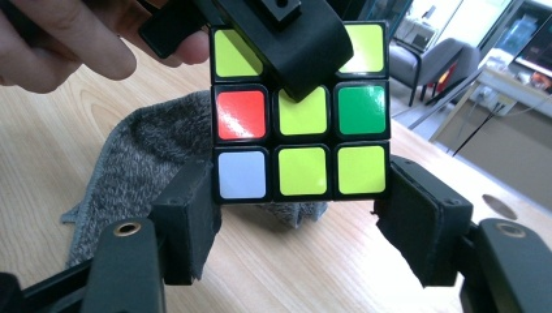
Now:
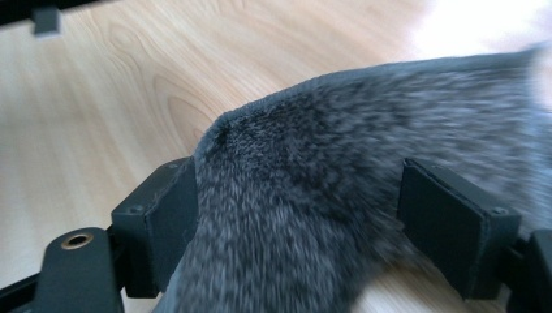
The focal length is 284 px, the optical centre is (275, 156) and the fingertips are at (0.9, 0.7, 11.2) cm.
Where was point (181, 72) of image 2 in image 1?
[104, 91]
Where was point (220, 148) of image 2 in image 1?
[132, 131]
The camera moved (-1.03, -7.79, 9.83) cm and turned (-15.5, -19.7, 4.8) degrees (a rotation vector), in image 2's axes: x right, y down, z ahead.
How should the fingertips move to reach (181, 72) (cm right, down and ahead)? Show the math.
Same point in image 1: (104, 91)
Lens distortion: small
Without the rotation = (104, 91) rotated by (15.5, 19.7, -4.8) degrees = (202, 28)
Shift in y = 28 - 72 = -44 px
Pixels from centre = 28 - 156 = -128 px
Depth = (focal length * move down - pixels from centre * move ahead) / shift = (284 * (-7.79) - (-128) * 9.83) / (-44) = (-2212.36 - (-1258.24)) / (-44) = -954.12 / (-44) = 21.7 cm
Right of the camera = (x - centre x) * depth / focal length = (181 - 275) * 21.7 / 284 = -7.2 cm
Down from the camera = (y - centre y) * depth / focal length = (72 - 156) * 21.7 / 284 = -6.4 cm
Offset = (right, down, depth) - fingertips = (-7.2, -6.4, 21.7) - (0.9, 0.7, 11.2) = (-8.1, -7.1, 10.5) cm
Is that point where the fingertips would close? no
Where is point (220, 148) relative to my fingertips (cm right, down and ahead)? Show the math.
Same point in image 1: (132, 131)
Lens distortion: small
Without the rotation = (132, 131) rotated by (15.5, 19.7, -4.8) degrees = (231, 64)
Shift in y = 64 - 148 = -84 px
Pixels from centre = 64 - 156 = -92 px
Depth = (focal length * move down - pixels from centre * move ahead) / shift = (284 * (-7.79) - (-92) * 9.83) / (-84) = (-2212.36 - (-904.36)) / (-84) = -1308 / (-84) = 15.6 cm
Right of the camera = (x - centre x) * depth / focal length = (220 - 275) * 15.6 / 284 = -3.0 cm
Down from the camera = (y - centre y) * depth / focal length = (148 - 156) * 15.6 / 284 = -0.4 cm
Offset = (right, down, depth) - fingertips = (-3.0, -0.4, 15.6) - (0.9, 0.7, 11.2) = (-3.9, -1.1, 4.4) cm
Is that point where the fingertips would close? no
